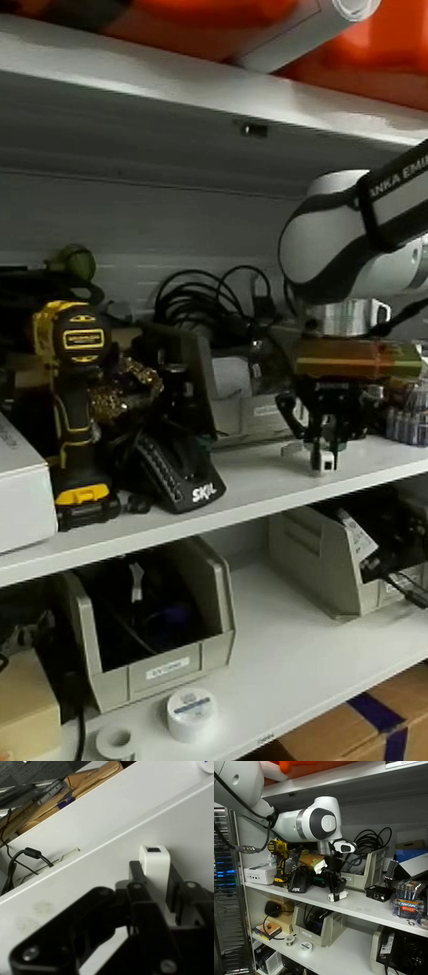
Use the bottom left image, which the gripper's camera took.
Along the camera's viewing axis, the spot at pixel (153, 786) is 17.3 in out.
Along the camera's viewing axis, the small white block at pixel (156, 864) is 5.8 in out.
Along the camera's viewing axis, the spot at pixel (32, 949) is 3.4 in out.
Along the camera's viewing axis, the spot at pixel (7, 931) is 8.0 in out.
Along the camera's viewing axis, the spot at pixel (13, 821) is 24.2 in out.
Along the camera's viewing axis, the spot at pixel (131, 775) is 17.1 in out.
